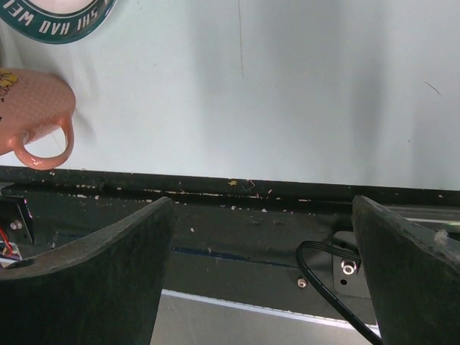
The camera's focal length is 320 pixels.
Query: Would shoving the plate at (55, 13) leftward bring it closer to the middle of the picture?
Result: no
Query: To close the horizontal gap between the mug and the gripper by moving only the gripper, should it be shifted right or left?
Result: left
